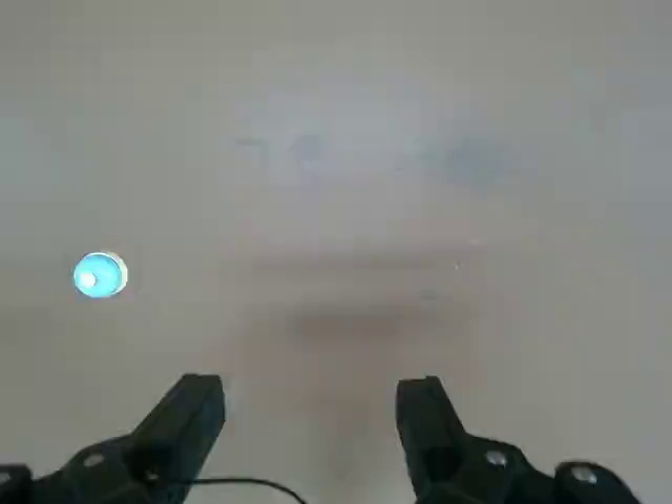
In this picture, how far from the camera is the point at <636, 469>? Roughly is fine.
622 millimetres.
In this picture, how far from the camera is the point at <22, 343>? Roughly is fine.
583 millimetres.
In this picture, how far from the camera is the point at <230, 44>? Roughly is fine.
516 millimetres.
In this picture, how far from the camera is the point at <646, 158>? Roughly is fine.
541 millimetres.
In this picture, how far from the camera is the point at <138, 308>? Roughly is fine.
575 millimetres.
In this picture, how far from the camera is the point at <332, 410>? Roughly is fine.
603 millimetres.
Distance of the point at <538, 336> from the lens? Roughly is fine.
584 millimetres.
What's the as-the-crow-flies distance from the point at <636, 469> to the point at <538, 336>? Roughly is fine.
276 millimetres.
